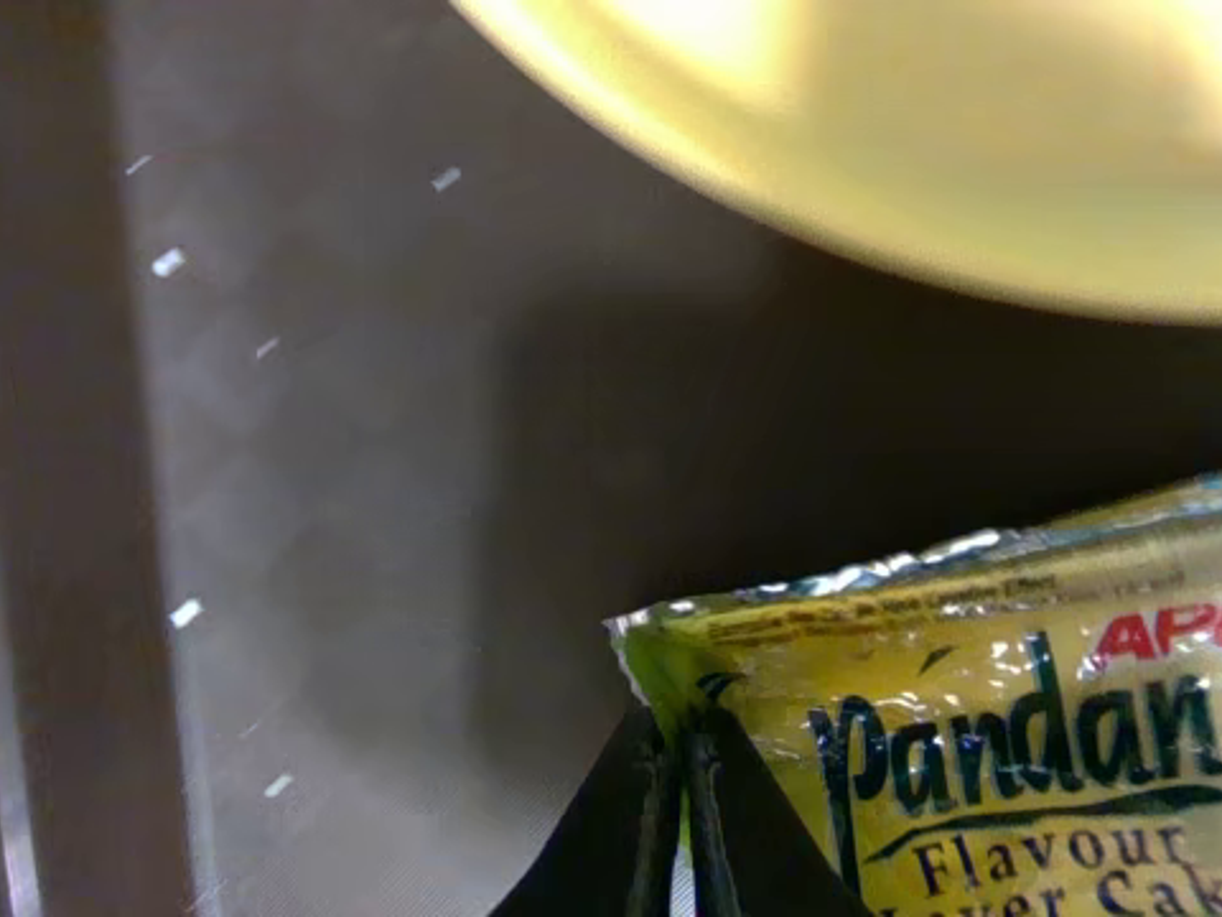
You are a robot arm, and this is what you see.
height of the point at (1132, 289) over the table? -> 16 mm
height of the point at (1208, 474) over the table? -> 0 mm
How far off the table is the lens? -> 95 mm
